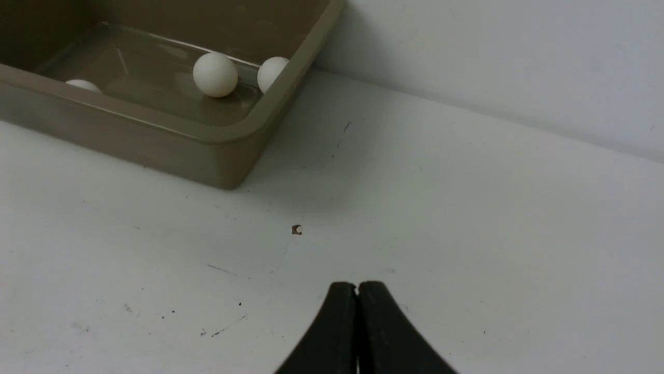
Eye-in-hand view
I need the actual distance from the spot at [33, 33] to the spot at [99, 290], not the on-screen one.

About 28.3 centimeters

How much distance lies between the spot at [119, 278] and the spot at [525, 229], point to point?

About 31.3 centimeters

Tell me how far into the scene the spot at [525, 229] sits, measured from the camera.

About 39.0 centimeters

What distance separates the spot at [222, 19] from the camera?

About 47.3 centimeters

